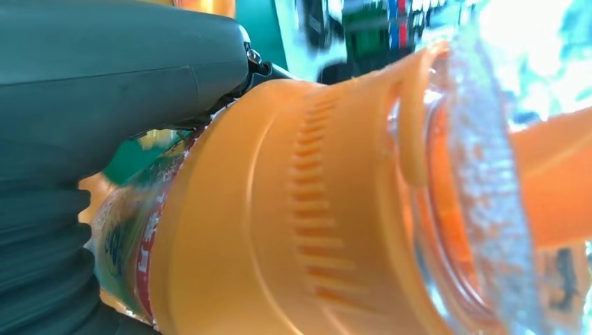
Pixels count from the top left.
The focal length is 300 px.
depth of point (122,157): 35 cm
